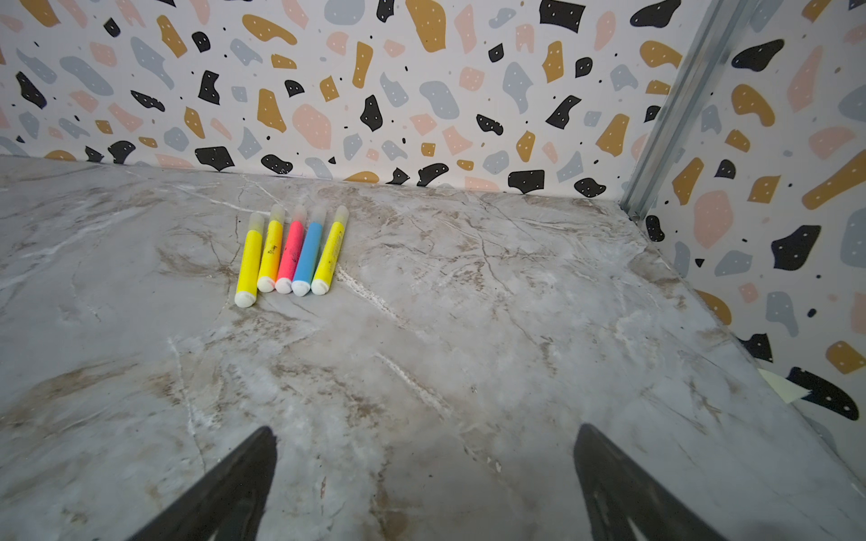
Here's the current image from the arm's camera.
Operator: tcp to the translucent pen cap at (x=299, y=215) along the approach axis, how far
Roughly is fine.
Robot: 28 cm or so.
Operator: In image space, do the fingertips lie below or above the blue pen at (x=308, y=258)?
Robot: The fingertips appear below the blue pen at (x=308, y=258) in the image.
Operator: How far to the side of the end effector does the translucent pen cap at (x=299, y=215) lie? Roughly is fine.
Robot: 14 cm to the left, roughly.
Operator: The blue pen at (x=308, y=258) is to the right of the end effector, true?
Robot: no
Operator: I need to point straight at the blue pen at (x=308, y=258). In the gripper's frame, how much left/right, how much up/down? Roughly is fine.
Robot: The gripper should go 11 cm to the left and 4 cm down.
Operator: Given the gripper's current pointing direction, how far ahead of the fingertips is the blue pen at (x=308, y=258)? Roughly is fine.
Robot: Roughly 20 cm ahead of the tips.
